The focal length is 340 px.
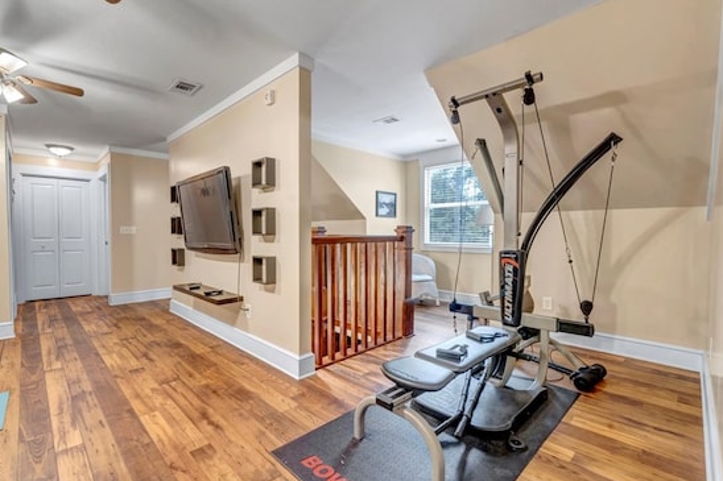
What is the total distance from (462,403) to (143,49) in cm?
326

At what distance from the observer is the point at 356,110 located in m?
3.78

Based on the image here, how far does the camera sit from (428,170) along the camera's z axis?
5804 mm

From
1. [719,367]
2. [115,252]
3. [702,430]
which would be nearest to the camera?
[719,367]

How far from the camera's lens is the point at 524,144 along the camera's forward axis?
3.07 m

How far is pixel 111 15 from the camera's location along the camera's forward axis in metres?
2.00

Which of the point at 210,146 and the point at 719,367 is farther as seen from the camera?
the point at 210,146

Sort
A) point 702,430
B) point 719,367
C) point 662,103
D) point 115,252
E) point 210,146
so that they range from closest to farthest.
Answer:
point 719,367 → point 702,430 → point 662,103 → point 210,146 → point 115,252

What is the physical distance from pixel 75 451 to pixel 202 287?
2283mm

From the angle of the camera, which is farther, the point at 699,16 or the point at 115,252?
the point at 115,252

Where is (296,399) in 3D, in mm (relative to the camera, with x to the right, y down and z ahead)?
(-448, 1076, 2283)

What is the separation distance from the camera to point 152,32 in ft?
7.21

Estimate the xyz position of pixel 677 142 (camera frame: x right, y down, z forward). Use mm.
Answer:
(2242, -697, 2600)

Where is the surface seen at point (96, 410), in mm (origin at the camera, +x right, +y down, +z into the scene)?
(-1686, 1082, 2066)

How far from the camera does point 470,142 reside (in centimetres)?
349

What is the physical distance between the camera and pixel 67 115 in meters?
3.66

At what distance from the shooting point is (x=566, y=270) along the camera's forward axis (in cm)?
345

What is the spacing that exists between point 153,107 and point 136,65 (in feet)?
3.29

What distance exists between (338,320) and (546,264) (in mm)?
2162

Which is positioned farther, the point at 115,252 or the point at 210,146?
the point at 115,252

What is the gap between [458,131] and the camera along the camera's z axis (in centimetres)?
341

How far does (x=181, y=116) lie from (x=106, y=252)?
3175mm

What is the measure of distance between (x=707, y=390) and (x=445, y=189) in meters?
3.85
